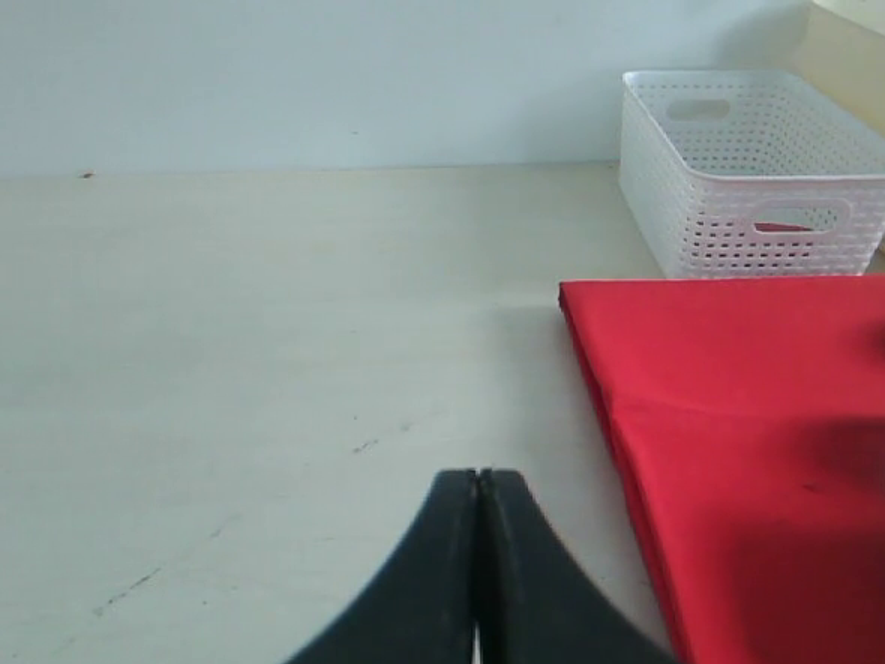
To line up with the gripper, should the white perforated basket at (752, 216) travel right or left across the picture? Return JSON. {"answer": "left"}
which side of the image does the red cloth at (758, 403) need to move toward to line up with the gripper? Return JSON. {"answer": "left"}
